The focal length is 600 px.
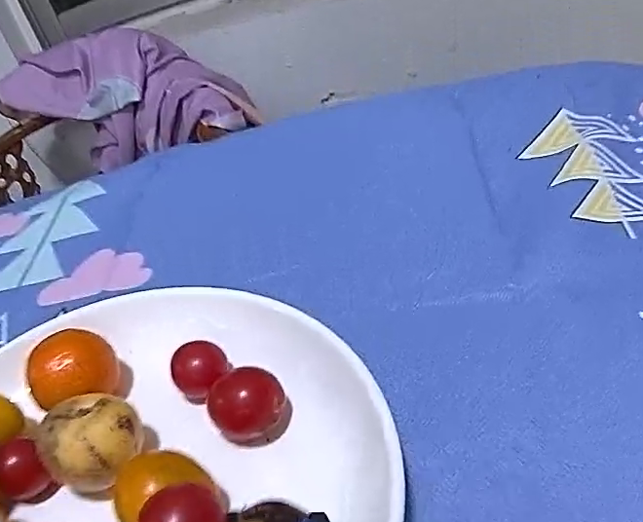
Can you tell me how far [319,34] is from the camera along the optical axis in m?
1.218

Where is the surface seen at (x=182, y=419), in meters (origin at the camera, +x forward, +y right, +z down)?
(0.268, -0.064, 0.074)

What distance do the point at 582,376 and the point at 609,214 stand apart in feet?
0.413

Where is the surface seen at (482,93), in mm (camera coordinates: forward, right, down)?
(481, 140, -142)

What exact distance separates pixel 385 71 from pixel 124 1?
62.4 centimetres

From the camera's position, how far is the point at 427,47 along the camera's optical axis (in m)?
1.228

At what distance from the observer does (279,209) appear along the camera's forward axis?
15.75 inches

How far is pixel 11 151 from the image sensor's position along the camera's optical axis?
1034mm

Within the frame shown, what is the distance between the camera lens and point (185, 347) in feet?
0.886

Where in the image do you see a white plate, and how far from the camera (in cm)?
(355,411), 22.6 cm

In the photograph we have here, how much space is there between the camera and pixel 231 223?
0.400 m

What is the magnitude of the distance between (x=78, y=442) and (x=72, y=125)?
4.006ft

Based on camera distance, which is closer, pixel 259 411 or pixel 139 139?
pixel 259 411

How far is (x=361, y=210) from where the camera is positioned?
382 millimetres

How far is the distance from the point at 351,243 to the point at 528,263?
0.105 meters

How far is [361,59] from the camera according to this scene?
4.082ft

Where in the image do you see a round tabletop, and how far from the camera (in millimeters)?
[489,253], 329 millimeters

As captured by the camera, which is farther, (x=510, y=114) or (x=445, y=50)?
(x=445, y=50)

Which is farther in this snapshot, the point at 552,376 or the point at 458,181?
the point at 458,181
